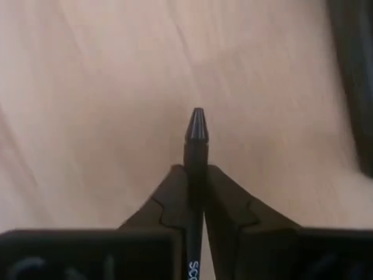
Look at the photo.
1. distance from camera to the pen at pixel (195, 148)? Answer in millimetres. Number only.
87
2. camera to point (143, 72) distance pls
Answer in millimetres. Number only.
116
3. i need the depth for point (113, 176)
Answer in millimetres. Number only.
120
